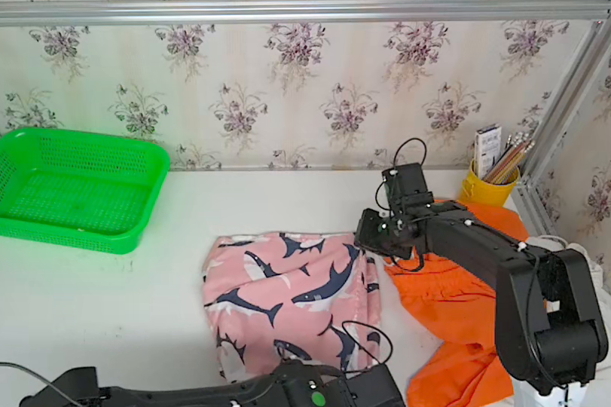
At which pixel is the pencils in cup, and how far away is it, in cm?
(497, 158), 108.6 cm
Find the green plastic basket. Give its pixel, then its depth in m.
(80, 190), 1.187 m
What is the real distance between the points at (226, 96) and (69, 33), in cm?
32.3
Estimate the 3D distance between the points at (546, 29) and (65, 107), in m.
0.959
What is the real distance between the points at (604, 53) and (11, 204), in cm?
120.0
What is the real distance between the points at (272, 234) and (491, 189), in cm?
44.7
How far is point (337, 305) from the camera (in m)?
0.991
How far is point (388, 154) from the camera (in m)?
1.253
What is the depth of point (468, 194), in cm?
109.8
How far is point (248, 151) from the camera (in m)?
1.239
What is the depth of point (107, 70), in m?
1.093
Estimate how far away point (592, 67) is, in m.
1.044
